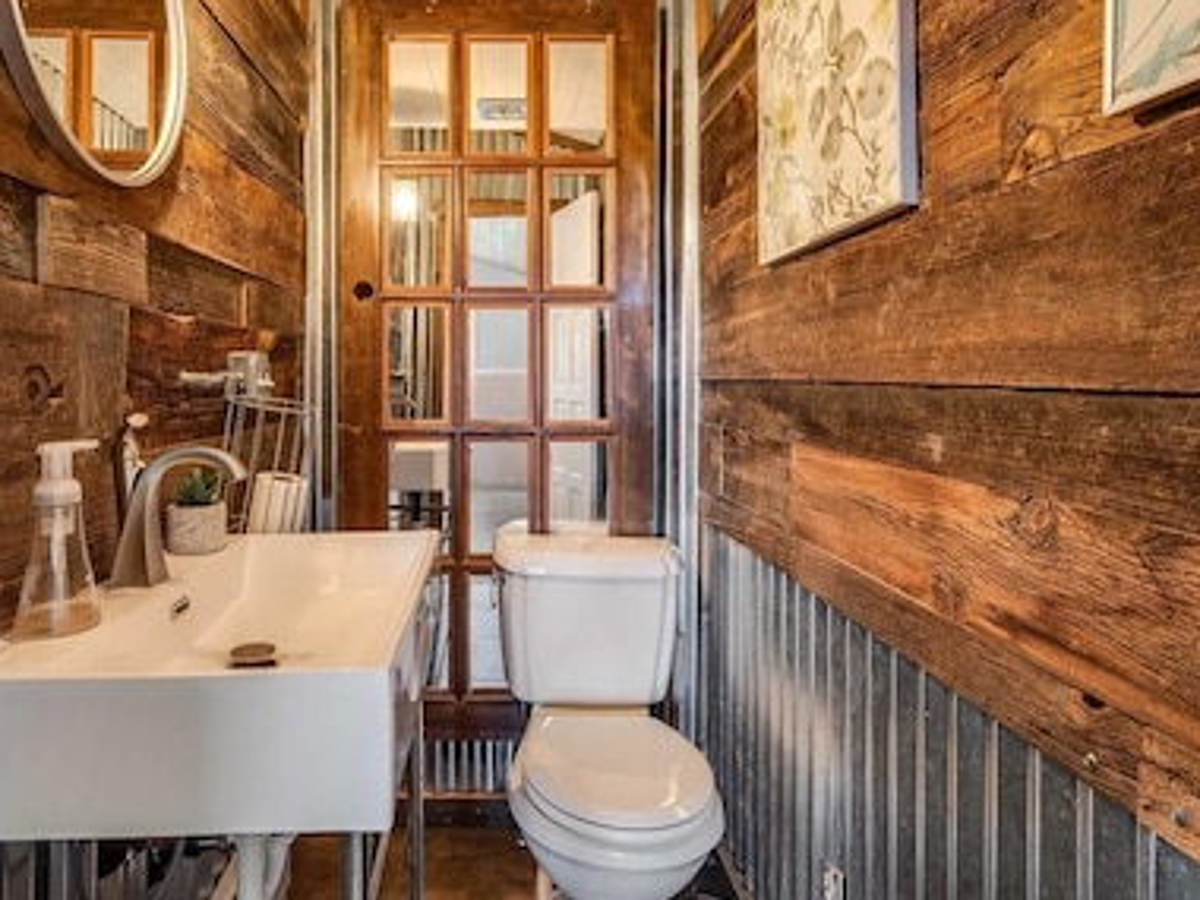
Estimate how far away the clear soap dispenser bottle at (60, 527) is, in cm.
94.5
